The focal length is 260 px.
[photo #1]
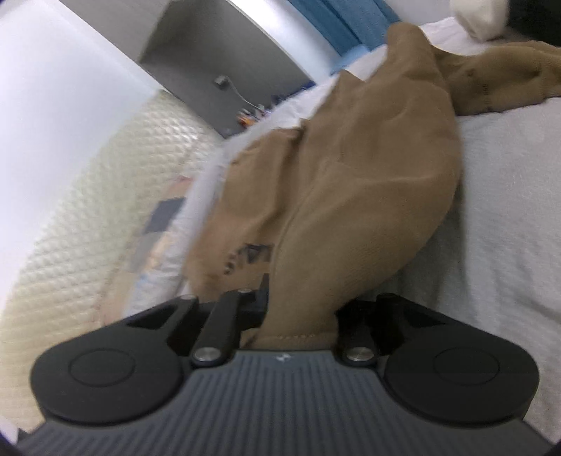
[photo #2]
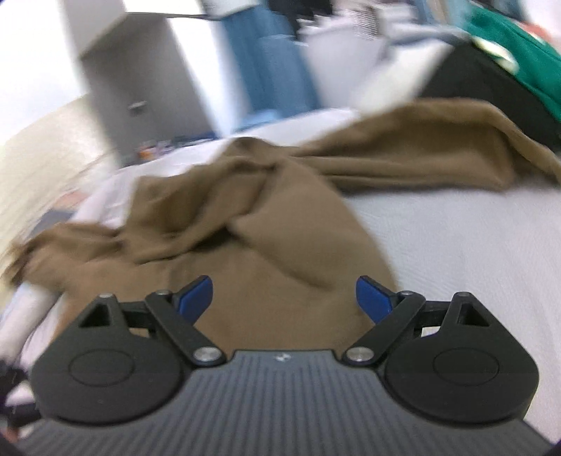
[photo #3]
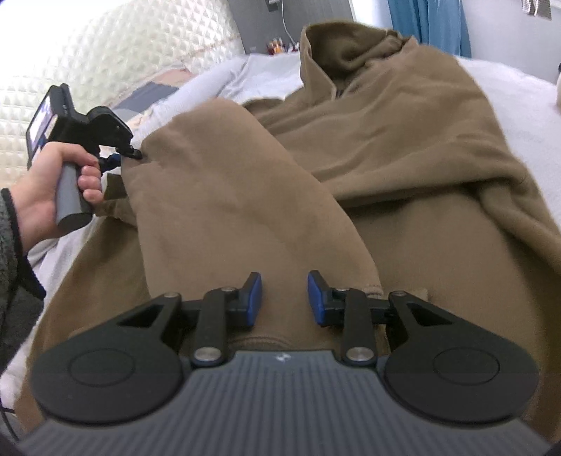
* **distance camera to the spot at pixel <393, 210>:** 0.19 m
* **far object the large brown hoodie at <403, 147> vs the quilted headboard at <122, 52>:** the quilted headboard
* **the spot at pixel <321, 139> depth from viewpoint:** 0.31 m
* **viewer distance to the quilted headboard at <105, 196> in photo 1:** 0.92 m
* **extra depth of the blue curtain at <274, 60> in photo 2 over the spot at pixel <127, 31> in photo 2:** 0.50 m
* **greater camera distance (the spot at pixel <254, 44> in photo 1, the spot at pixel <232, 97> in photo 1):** the spot at pixel <232, 97> in photo 1
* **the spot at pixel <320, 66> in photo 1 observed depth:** 1.63 m
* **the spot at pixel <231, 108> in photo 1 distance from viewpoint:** 1.59 m
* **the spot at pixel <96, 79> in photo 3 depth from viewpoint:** 0.63 m
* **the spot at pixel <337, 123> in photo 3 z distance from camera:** 0.32 m
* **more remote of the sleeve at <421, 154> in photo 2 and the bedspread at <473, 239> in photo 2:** the sleeve
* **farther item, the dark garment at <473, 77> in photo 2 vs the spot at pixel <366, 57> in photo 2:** the spot at pixel <366, 57> in photo 2
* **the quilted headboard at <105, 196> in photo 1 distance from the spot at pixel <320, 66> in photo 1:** 1.60 m
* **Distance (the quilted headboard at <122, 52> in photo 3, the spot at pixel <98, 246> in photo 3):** 0.85 m
